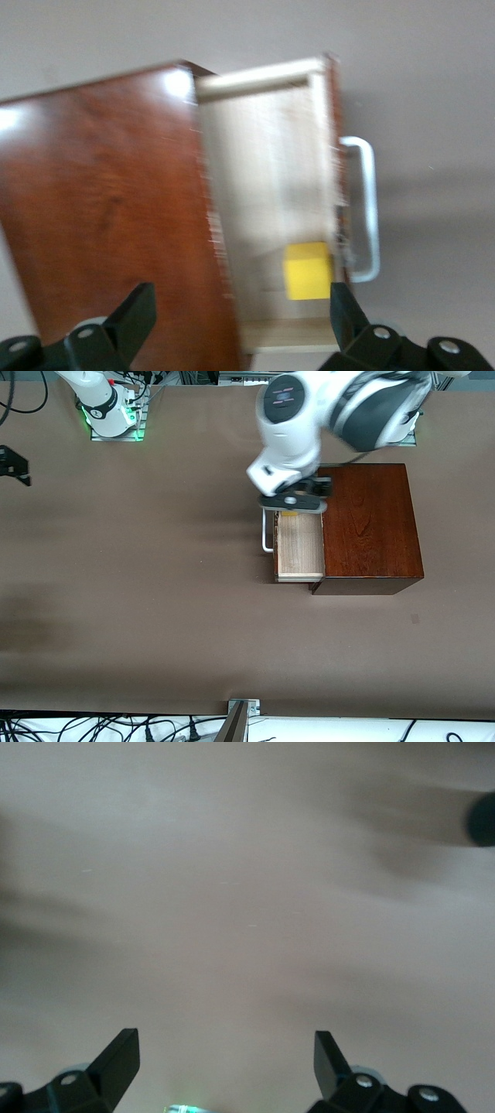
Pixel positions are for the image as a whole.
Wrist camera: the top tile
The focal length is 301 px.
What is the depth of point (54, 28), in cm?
49.4
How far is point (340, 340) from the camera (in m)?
0.130
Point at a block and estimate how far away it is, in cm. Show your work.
Pixel: (307, 269)
Endpoints: (306, 243), (309, 299)
Size in the image = sqrt((309 - 306)^2 + (299 - 243)^2) = 56 px
True size: about 5.9 cm
Depth = focal length * true size / size in the image = 301 * 5.9 / 56 = 31.7 cm
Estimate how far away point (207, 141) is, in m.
0.323
